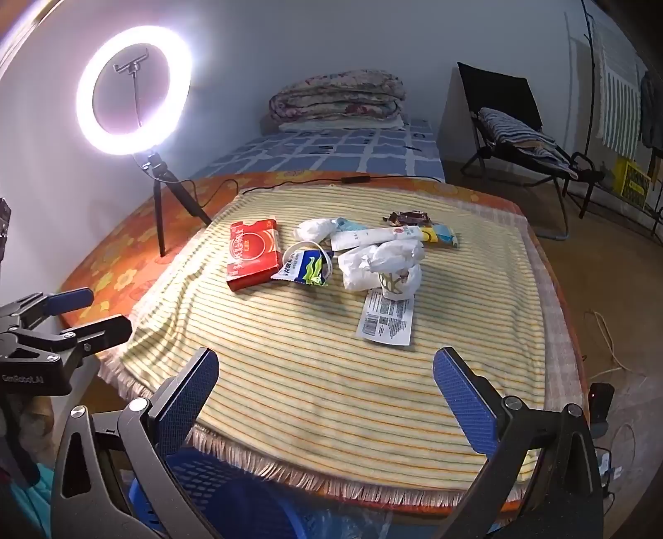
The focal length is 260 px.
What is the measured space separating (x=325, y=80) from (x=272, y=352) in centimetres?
130.9

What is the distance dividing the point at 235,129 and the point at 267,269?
119.0 centimetres

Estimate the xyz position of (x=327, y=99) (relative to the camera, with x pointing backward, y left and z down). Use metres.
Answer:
(-1.102, -0.007, -0.916)

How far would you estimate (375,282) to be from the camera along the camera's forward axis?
304mm

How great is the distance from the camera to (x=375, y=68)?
4.014ft

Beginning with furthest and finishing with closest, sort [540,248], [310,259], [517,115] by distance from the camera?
1. [517,115]
2. [540,248]
3. [310,259]

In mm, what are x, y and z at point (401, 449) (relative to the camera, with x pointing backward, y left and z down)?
(-181, -67, 153)

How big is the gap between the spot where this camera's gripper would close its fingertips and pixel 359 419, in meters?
0.13

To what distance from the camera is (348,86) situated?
3.290 feet

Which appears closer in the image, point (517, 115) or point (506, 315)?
point (506, 315)

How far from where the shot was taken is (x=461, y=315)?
0.27 meters

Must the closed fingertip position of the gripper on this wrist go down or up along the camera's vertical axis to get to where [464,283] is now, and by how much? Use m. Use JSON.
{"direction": "up", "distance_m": 0.026}

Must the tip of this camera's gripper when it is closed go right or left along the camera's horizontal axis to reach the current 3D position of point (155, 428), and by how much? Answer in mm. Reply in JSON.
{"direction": "left", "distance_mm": 53}

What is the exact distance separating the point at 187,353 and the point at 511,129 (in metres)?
1.34

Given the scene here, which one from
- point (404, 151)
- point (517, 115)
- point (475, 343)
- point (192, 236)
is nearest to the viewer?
point (475, 343)

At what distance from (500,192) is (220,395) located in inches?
63.59

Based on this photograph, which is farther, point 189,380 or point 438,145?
point 438,145

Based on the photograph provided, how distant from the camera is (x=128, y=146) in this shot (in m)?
0.33

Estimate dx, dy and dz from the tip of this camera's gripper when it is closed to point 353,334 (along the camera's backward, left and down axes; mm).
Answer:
(-143, -28, 27)

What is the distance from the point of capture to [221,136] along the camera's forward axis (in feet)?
3.47

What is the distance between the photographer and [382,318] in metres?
0.28

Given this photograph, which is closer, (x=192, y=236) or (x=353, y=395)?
(x=353, y=395)

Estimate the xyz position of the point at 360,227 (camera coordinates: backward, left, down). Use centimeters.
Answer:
(-40.2, -5.4, -7.8)

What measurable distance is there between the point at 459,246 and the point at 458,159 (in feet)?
5.27

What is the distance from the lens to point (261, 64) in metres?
1.14

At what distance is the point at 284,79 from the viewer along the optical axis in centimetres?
128.9

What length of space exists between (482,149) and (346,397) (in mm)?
1178
